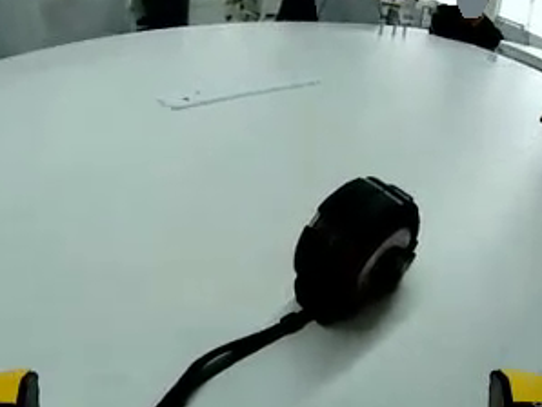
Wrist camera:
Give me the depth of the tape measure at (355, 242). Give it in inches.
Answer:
8.1in
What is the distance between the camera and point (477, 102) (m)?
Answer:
0.759m
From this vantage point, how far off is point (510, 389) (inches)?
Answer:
3.3in
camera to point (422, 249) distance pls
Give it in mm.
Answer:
320mm
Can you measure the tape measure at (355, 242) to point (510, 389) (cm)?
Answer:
12.8cm
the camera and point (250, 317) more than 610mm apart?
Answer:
no
